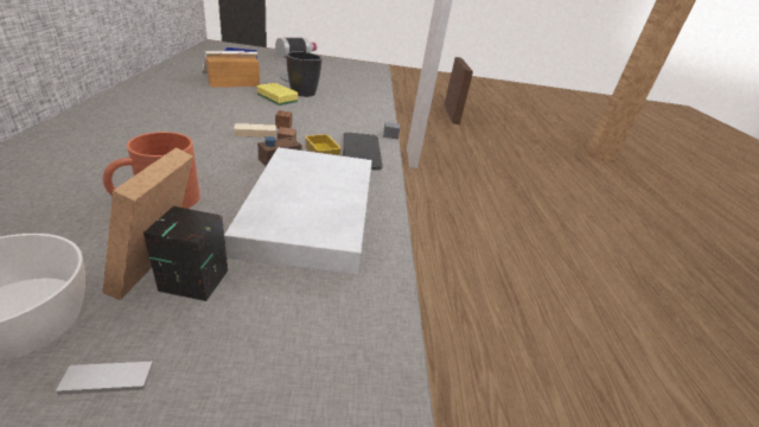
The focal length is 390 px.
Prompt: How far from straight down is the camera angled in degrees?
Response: around 57 deg

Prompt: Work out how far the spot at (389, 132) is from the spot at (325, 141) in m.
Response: around 0.152m

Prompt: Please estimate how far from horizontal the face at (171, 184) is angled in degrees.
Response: around 71 deg

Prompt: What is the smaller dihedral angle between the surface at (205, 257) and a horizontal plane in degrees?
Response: around 89 deg

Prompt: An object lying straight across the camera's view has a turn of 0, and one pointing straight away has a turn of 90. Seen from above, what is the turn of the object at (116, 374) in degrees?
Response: around 9 deg

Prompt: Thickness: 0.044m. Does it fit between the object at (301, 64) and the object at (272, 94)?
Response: no

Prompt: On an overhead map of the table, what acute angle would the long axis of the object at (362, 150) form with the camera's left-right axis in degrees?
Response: around 86 deg

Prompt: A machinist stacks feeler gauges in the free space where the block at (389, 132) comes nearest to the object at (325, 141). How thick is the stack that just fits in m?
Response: around 0.137m

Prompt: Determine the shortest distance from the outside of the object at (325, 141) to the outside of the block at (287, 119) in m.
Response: around 0.079m

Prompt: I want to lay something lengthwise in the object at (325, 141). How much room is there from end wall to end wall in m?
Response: around 0.065m

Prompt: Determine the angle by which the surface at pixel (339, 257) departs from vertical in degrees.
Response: around 0 deg

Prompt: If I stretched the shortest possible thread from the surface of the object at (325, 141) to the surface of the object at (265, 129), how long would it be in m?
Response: around 0.067m

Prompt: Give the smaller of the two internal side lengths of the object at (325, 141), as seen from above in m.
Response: around 0.043m

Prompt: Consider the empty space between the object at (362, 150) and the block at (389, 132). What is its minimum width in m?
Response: around 0.019m

